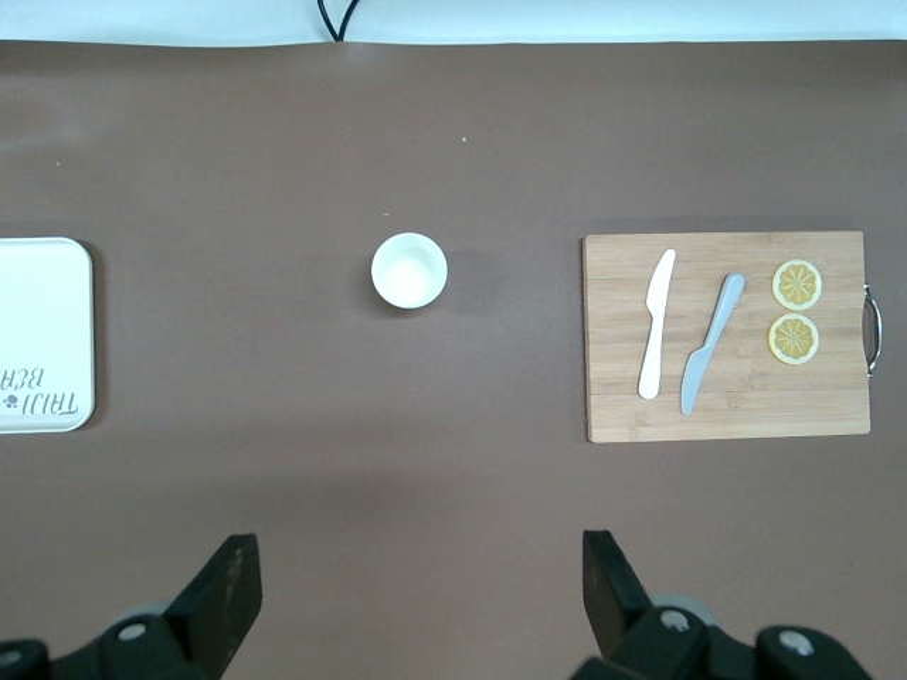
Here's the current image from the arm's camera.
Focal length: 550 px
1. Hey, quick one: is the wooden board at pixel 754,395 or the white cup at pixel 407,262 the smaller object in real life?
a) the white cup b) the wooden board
a
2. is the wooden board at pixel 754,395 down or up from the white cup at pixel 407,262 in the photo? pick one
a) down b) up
a
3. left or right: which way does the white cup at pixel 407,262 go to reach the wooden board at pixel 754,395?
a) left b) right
b
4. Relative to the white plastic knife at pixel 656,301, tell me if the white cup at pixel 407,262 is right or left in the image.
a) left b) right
a
